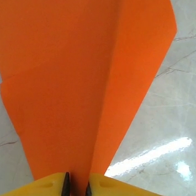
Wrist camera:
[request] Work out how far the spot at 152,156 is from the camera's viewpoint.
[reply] 125mm
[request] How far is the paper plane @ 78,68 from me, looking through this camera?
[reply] 115mm
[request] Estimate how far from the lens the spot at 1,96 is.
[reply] 107mm
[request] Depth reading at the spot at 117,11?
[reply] 117mm
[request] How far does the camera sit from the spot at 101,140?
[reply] 118mm
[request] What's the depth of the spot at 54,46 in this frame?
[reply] 113mm
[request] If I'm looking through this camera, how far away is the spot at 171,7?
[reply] 126mm
